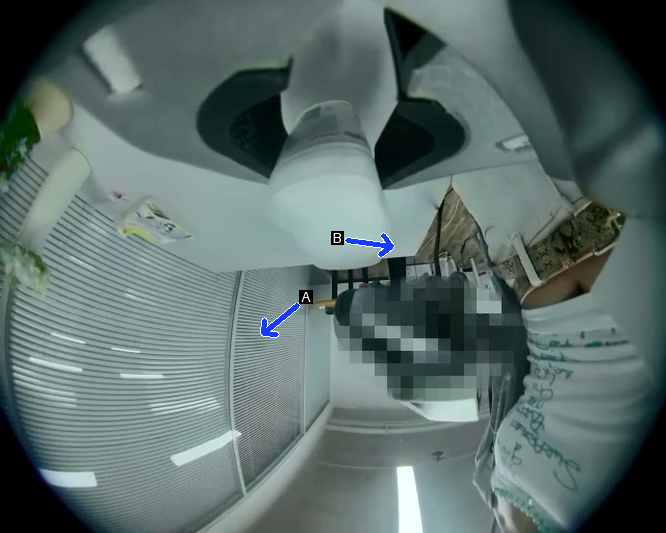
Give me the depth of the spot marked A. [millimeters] 1192
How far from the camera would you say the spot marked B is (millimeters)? 506
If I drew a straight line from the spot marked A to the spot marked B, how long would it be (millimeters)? 1210
